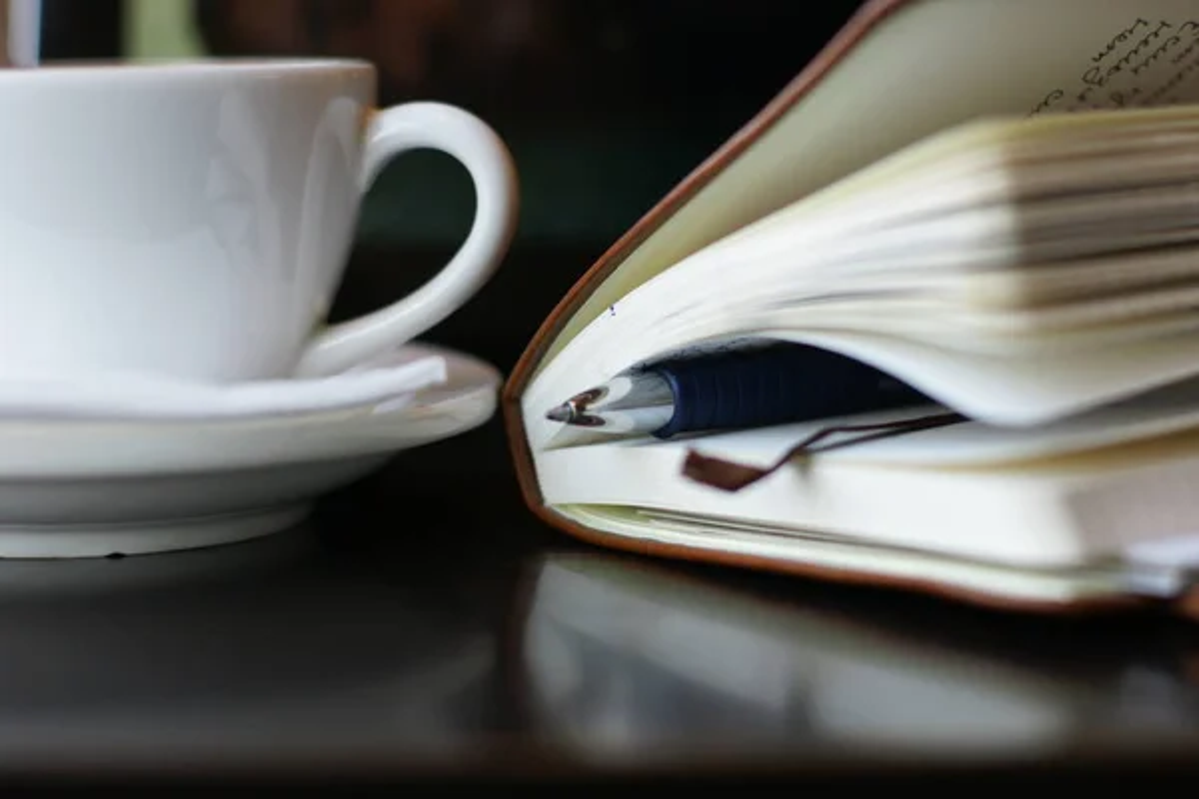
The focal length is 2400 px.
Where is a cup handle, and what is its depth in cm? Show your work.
Location: (462, 262)
Edge pixels: (342, 370), (478, 118)
Apparent span = √((478 − 342)² + (370 − 118)²) = 286 px
Physical span ≈ 5.0 cm
Distance = focal length × physical span ÷ apparent span = 2400 × 5.0 ÷ 286 = 42.0 cm
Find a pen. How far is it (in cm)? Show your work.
Location: (734, 392)
Edge pixels: (546, 416), (918, 392)
Apparent span = √((918 − 546)² + (416 − 392)²) = 373 px
Physical span ≈ 5.7 cm
Distance = focal length × physical span ÷ apparent span = 2400 × 5.7 ÷ 373 = 36.7 cm
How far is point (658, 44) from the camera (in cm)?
50.7
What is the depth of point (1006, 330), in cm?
31.7
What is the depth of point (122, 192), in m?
0.38
